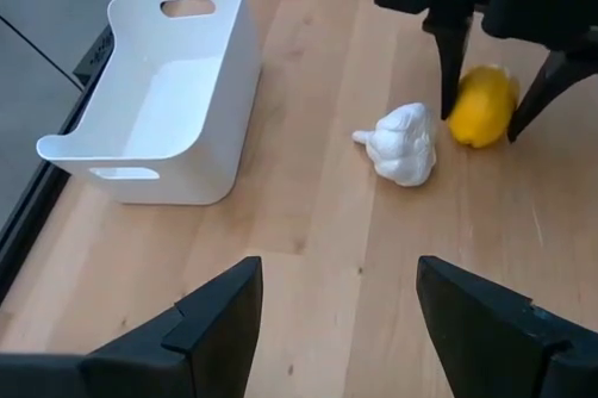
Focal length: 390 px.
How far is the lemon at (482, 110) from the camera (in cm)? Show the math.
True size ~ 6.0 cm
Edges: (472, 145), (497, 66)
Size in the image = sqrt((497 - 472)**2 + (145 - 66)**2) = 83 px
Distance = focal length * true size / size in the image = 390 * 6.0 / 83 = 28.2 cm
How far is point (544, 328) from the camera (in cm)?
6.5
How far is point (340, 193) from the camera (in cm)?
31.5
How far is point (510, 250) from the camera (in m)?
0.27
